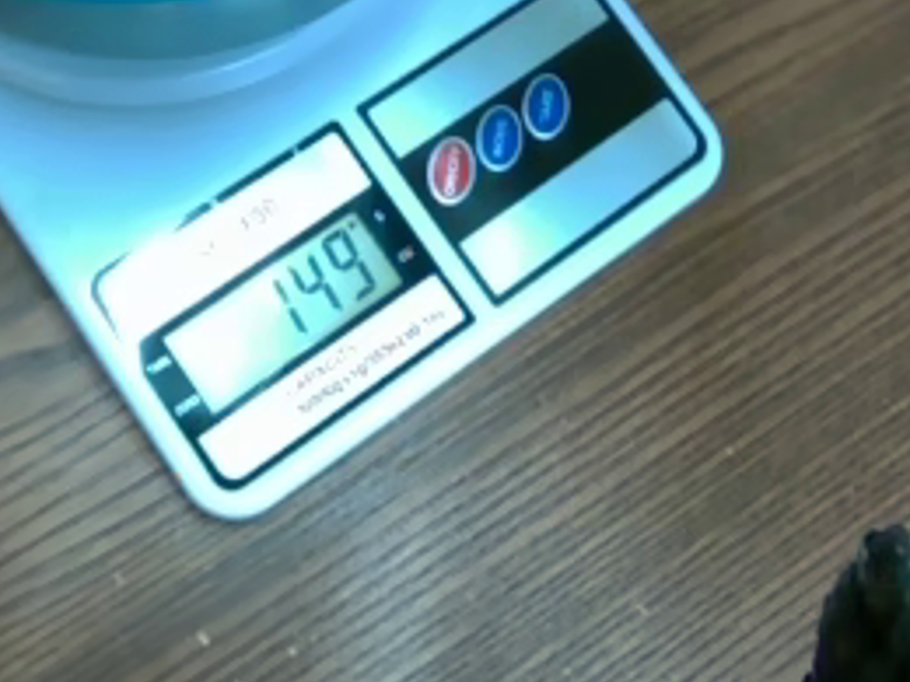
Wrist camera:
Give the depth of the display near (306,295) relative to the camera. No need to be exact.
It's 10 inches away.
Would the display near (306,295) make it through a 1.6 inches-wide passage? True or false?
true
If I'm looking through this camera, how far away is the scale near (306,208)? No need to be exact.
Around 10 inches.
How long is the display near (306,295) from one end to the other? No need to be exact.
I'd put the display near (306,295) at 2 inches.
